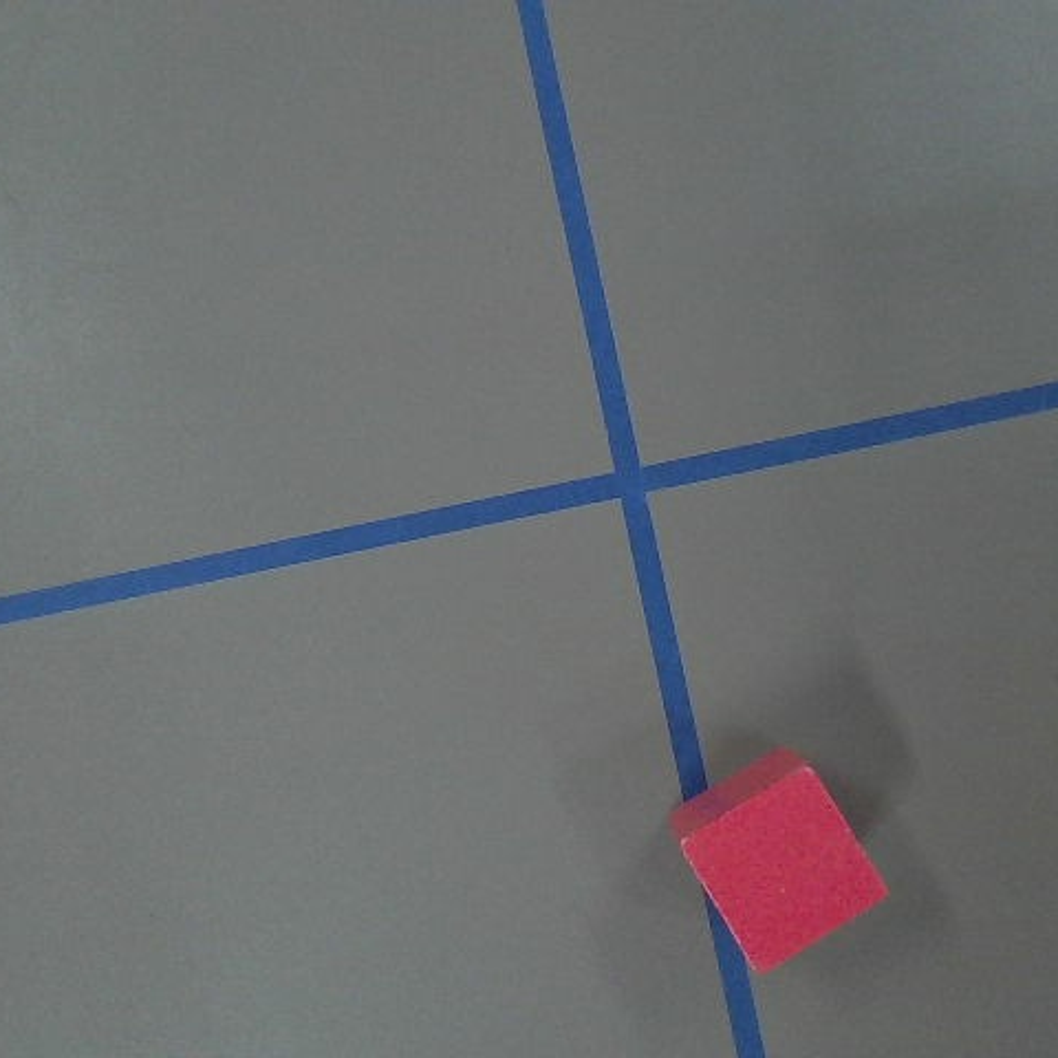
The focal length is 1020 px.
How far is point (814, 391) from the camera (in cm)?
39.3
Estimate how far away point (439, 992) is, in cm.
38.3
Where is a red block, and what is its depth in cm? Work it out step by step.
Position in the image: (772, 847)
Opposite edges: (711, 896), (841, 817)
Size in pixels = √((841 - 711)² + (896 - 817)²) = 152 px
Actual size ≈ 5.1 cm
Distance = focal length × actual size / size in pixels = 1020 × 5.1 / 152 = 34.2 cm
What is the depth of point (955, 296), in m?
0.395
